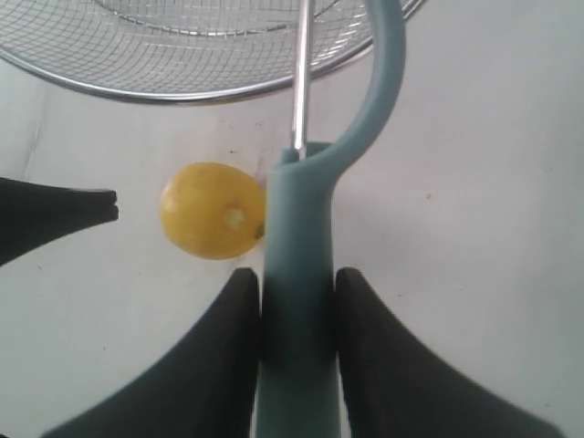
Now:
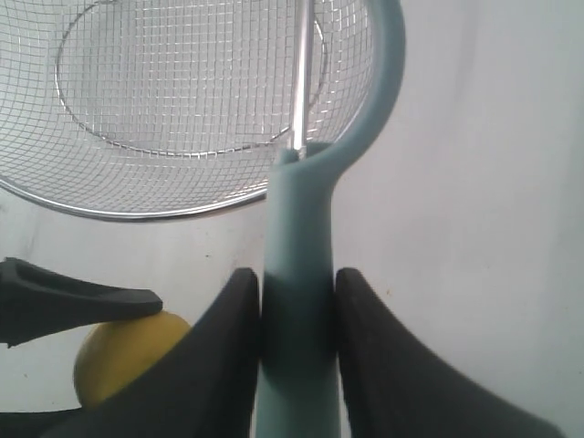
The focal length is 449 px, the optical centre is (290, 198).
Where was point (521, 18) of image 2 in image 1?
out of view
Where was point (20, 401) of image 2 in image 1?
[36, 291]
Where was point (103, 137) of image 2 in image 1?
[115, 11]
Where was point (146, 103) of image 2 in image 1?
out of view
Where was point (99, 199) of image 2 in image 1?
[115, 79]
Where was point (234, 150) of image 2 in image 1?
[267, 29]
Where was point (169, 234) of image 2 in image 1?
[191, 125]
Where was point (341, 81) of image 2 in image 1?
out of view
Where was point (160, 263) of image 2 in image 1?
[181, 156]
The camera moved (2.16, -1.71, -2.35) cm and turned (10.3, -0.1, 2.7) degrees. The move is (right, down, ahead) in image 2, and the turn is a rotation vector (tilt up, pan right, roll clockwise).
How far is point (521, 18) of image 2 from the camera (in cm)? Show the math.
Same point in image 1: out of view, so can't triangulate
Depth ≈ 26.1 cm
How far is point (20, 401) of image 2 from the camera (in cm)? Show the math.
Same point in image 1: (36, 291)
Lens distortion: small
With the camera's turn undone = (36, 291) rotated by (-10.3, 0.1, -2.7) degrees = (29, 392)
Shift in x = 29 - 20 = 9 px, too small to triangulate
Depth ≈ 35.7 cm
